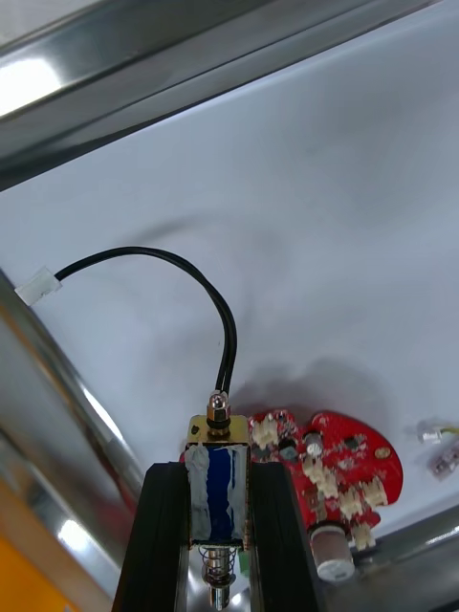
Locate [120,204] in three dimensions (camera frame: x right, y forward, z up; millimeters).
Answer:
(-31, 115, 28)

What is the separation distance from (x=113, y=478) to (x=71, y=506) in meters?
0.017

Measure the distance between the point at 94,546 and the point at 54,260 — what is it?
0.322ft

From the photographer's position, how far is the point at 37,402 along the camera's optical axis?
11.9cm

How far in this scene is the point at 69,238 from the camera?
4.61 inches

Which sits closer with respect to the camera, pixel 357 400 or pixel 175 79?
pixel 175 79

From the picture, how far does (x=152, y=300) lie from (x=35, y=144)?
0.188 ft

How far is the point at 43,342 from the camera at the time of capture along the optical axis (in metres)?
0.125

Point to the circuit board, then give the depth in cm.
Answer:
(335,464), 14.9 cm

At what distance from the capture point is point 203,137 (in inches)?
4.38

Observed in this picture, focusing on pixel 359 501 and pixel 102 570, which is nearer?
pixel 102 570

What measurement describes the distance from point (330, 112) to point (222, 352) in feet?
0.285

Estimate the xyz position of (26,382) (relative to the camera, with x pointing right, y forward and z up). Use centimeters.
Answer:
(-6.1, 11.7, -2.7)

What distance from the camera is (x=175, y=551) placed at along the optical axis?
72mm

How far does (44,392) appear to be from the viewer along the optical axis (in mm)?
121

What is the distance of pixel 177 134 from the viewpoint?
0.110 meters

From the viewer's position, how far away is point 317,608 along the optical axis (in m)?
0.060

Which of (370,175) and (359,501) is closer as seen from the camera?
(370,175)
